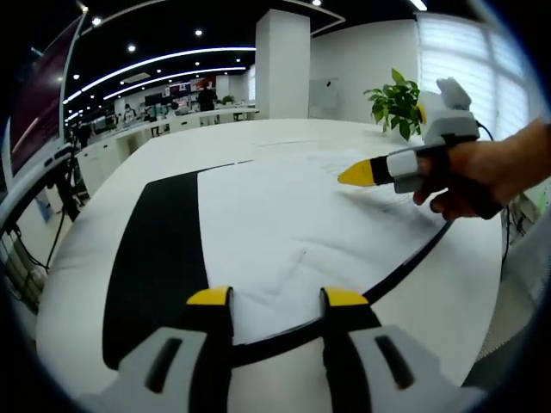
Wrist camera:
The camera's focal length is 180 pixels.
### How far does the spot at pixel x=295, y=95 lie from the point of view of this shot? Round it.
About 2.5 m.

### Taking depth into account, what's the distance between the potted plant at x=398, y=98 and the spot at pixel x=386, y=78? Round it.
About 2.1 m.

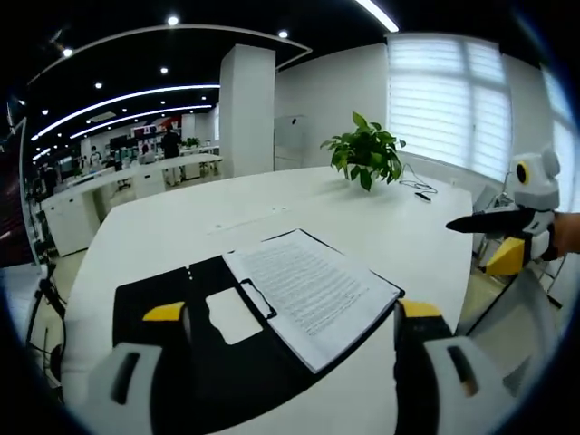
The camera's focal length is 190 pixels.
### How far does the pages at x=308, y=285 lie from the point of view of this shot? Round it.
About 0.3 m.

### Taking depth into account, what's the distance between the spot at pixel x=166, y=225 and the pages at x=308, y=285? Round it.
About 0.5 m.

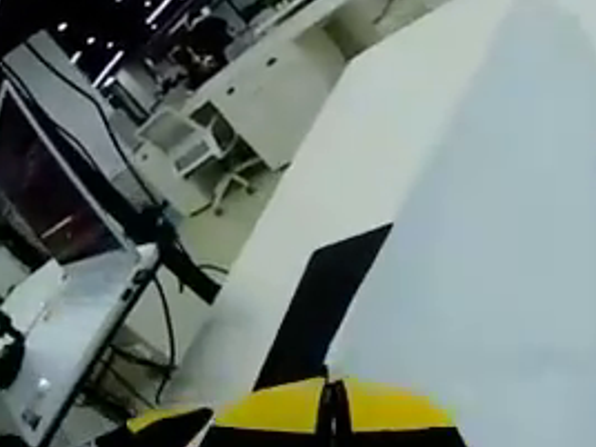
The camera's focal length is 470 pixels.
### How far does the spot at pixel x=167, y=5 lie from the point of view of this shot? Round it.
About 5.3 m.

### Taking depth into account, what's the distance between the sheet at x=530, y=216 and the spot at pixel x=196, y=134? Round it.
About 3.1 m.

